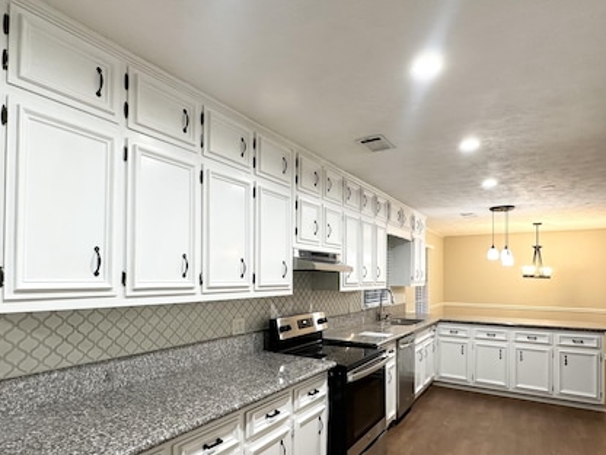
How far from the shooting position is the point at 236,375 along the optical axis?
2.15 metres

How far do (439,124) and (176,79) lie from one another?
63.4 inches

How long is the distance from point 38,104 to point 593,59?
2.35 meters

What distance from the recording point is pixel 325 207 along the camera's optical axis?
333 centimetres

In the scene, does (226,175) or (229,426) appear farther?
(226,175)

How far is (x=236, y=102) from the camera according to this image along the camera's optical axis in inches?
90.8

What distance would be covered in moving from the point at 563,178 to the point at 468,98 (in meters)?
2.32

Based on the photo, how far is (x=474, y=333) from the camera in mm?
5300

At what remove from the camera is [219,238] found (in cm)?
218

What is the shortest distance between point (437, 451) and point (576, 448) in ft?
4.36

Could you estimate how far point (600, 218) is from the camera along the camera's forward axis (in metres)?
6.20

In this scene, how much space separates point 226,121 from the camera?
2.33m

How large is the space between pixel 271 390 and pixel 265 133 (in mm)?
1653

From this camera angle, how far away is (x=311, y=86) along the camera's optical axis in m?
2.12

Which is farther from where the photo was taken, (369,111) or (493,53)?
(369,111)

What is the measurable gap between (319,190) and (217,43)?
1.67 m

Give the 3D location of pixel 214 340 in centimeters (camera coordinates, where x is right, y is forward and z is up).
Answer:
(-60, 249, -77)

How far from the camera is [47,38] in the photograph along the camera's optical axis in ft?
5.01

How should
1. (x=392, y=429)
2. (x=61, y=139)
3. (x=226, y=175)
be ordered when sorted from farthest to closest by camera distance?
(x=392, y=429) > (x=226, y=175) > (x=61, y=139)

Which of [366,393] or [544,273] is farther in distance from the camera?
[544,273]

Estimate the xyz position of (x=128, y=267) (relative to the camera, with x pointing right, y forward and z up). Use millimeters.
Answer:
(-787, 1690, -187)

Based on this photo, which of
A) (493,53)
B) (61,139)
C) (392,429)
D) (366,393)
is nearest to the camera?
(61,139)

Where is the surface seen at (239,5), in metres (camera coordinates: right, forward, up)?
(-0.24, 1.51, 0.80)
